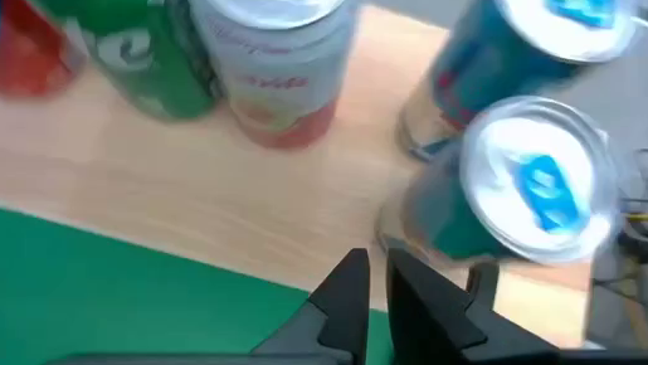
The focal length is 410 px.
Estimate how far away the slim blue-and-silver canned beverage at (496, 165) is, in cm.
13.4
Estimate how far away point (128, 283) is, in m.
0.366
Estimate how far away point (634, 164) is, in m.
1.433
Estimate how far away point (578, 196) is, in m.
0.131
